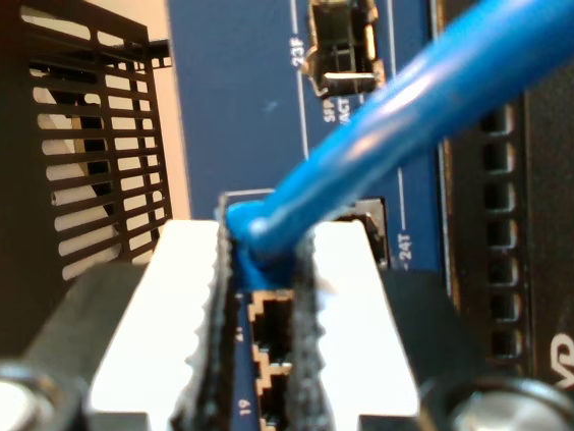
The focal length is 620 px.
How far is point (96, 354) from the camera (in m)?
0.075
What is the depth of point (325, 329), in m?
0.080
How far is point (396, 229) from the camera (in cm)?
11.7
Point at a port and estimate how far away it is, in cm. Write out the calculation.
Pixel: (342, 65)
Opposite edges: (309, 48), (377, 48)
Size in pixels = 377 - 309 = 68 px
Physical size ≈ 1.2 cm
Distance = focal length * physical size / size in pixels = 620 * 1.2 / 68 = 10.9 cm
